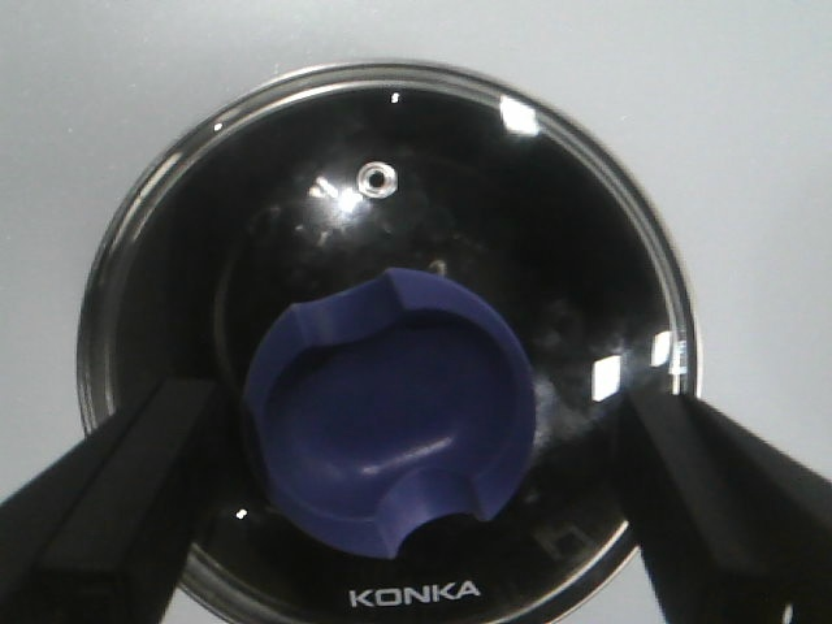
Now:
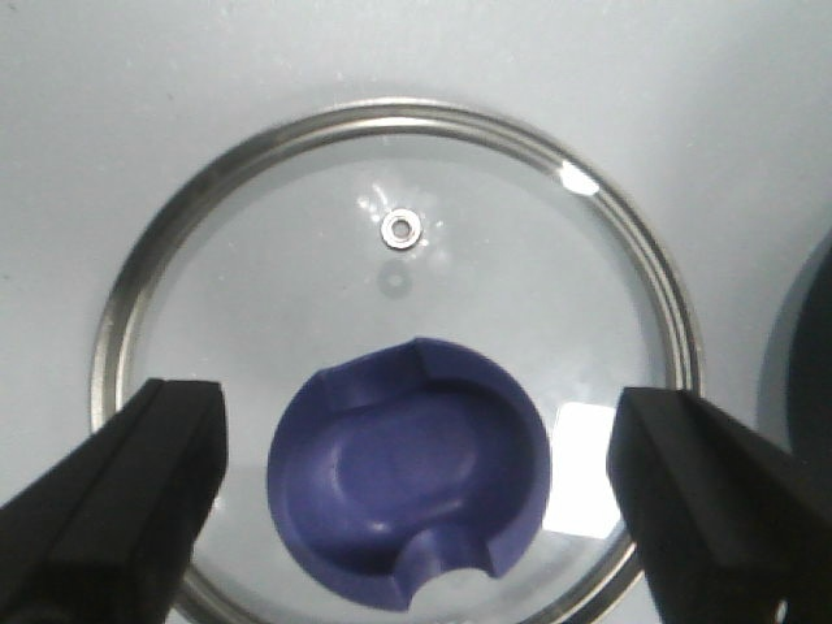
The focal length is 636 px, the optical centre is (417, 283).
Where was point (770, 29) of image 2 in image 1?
[134, 121]
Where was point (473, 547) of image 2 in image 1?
moved
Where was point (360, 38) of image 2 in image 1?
out of view
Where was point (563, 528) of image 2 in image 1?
hidden
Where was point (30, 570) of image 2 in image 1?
on the gripper
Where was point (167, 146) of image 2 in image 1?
out of view
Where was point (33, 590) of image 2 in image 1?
on the gripper
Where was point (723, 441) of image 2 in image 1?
on the gripper
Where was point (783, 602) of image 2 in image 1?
on the gripper
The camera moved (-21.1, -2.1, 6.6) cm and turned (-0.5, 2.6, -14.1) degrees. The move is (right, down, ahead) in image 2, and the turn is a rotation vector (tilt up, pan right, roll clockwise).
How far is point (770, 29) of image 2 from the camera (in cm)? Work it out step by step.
Same point in image 1: (134, 121)
Lens distortion: small
With the camera's turn undone = (134, 121) rotated by (0.5, -2.6, 14.1) degrees = (148, 43)
Shift in x = 148 - 770 = -622 px
Pixels from centre = 148 - 417 = -269 px
Depth = (focal length * move right - pixels from centre * move ahead) / shift = (636 * (-21.1) - (-269) * 6.6) / (-622) = (-13419.6 - (-1775.4)) / (-622) = -11644.2 / (-622) = 18.7 cm
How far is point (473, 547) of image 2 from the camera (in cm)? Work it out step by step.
Same point in image 1: it moved, so can't triangulate
Depth by eye ~ 14.6 cm
